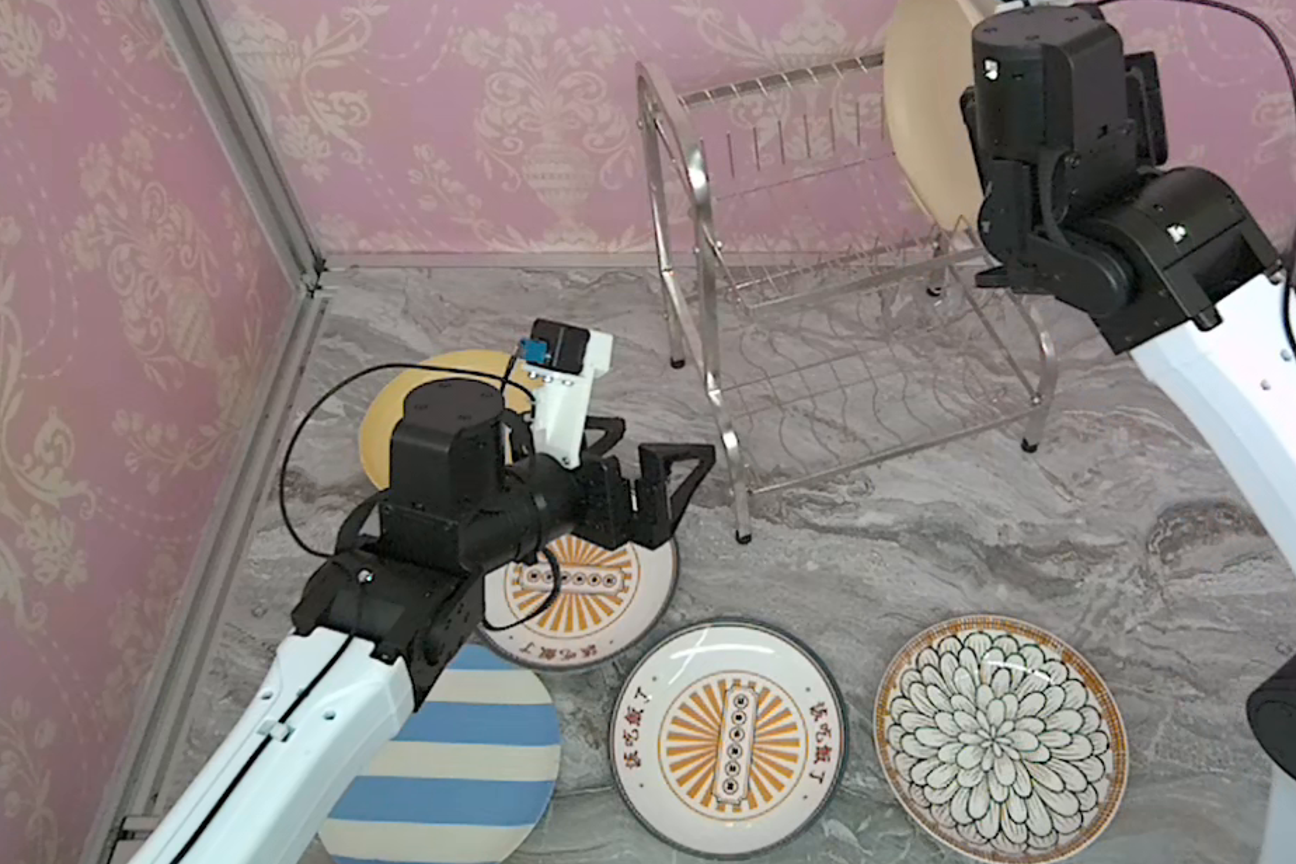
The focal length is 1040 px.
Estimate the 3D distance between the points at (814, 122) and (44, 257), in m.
0.718
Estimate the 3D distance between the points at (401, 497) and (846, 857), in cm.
47.9
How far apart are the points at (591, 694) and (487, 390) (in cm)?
39.6
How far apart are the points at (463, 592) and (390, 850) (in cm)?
38.1
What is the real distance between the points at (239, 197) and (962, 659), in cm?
90.0
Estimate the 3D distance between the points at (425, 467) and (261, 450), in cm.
64.2
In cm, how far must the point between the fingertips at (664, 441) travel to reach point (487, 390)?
18.6
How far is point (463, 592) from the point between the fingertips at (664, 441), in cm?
22.7
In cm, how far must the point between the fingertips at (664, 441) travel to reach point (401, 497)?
22.9
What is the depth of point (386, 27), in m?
1.036
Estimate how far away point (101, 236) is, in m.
0.902
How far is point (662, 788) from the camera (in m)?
0.851
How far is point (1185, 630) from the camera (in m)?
0.942
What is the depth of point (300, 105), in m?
1.113
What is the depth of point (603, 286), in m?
1.223
